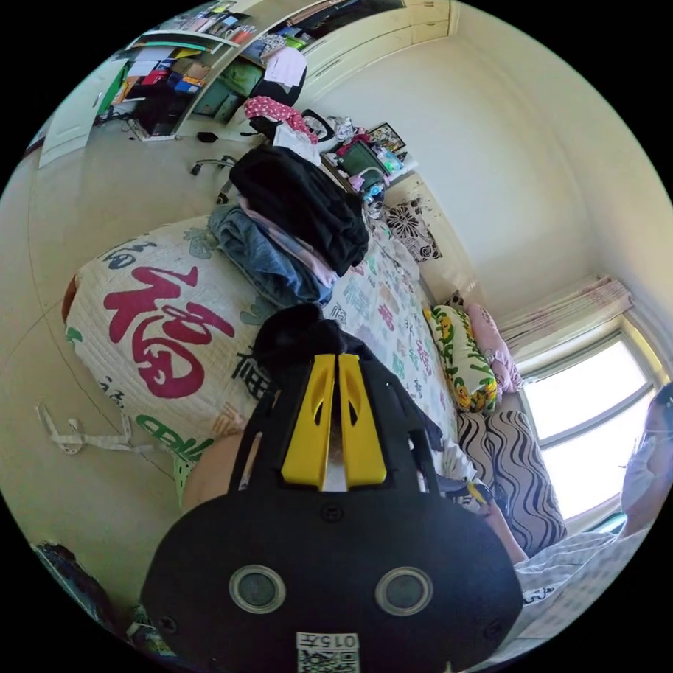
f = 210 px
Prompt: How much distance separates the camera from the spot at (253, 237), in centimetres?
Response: About 35.3 cm

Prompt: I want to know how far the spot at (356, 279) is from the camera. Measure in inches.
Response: About 37.6 in

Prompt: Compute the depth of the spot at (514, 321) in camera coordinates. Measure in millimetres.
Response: About 2205 mm

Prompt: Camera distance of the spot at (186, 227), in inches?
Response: About 14.3 in

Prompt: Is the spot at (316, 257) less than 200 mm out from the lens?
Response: No

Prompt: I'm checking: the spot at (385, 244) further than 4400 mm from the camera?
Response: No

